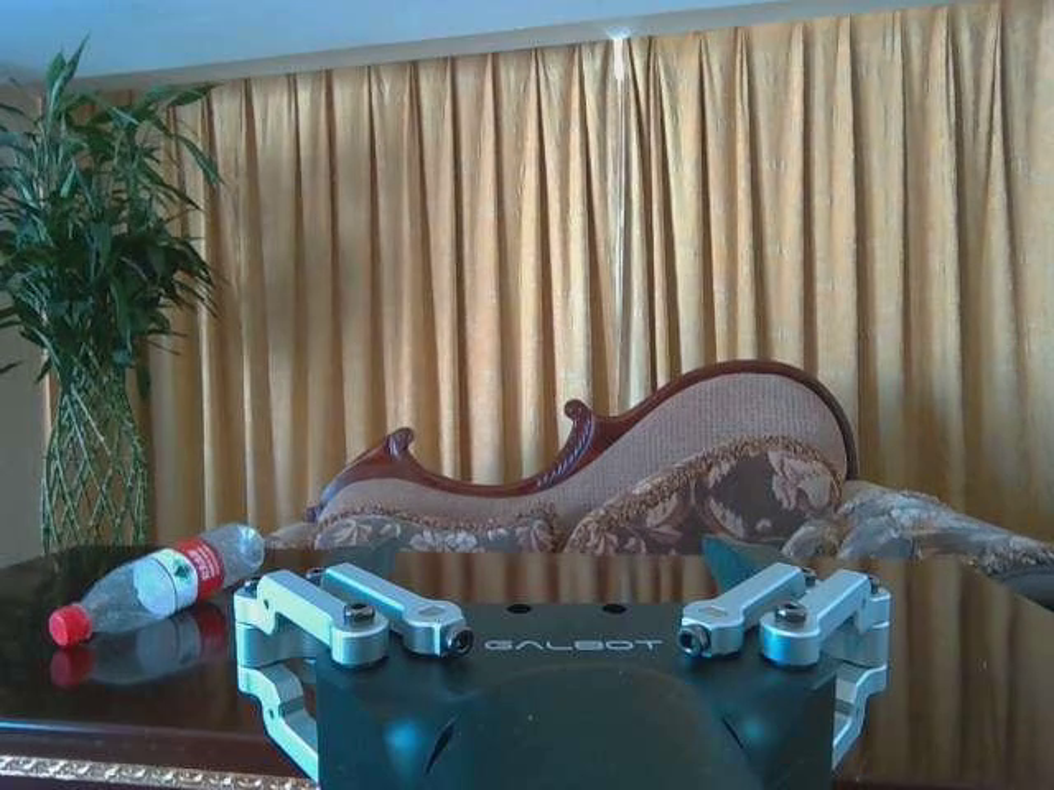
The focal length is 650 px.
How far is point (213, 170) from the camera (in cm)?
230.8
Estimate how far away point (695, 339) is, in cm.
250.1
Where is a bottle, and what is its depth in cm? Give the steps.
Position in the image: (155, 585)
Edges: (143, 556), (169, 617)
Size in pixels = √((169 − 143)² + (617 − 556)²) = 66 px
Real size ≈ 6.5 cm
Depth = focal length × real size ÷ size in pixels = 650 × 6.5 ÷ 66 = 64.0 cm
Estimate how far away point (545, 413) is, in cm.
255.7
